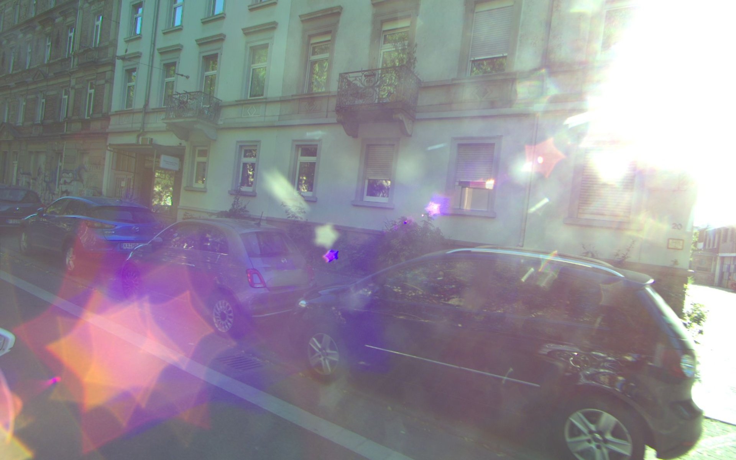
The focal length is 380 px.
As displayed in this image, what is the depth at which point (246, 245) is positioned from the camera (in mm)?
5260

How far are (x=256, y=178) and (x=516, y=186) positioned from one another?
361 inches

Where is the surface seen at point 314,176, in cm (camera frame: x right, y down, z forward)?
(-219, -244, 1503)

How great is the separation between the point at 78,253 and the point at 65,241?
586 millimetres

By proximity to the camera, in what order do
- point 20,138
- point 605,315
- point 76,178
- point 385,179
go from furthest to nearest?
point 20,138
point 76,178
point 385,179
point 605,315

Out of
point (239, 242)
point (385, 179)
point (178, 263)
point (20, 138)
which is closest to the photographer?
point (239, 242)

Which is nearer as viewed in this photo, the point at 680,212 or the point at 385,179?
the point at 680,212

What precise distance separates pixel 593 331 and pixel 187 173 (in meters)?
16.7

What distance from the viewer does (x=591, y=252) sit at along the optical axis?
827 centimetres

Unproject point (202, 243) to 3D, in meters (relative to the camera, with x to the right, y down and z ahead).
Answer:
(-2.44, 0.05, 5.54)

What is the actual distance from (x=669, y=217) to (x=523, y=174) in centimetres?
304

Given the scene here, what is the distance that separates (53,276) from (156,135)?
1193 cm

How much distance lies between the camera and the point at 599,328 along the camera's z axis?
115 inches

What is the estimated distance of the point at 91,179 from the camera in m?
20.1

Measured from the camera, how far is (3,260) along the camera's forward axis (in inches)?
332

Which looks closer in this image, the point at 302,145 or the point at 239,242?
the point at 239,242

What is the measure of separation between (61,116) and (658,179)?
97.9 ft

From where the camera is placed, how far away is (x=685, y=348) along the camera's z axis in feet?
9.17

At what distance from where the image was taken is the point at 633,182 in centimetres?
818

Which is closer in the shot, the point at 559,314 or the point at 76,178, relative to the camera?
the point at 559,314

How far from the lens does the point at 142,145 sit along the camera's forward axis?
50.6 ft

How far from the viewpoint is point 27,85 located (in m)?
25.3

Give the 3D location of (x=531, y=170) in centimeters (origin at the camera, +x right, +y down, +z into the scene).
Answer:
(389, -162, 910)
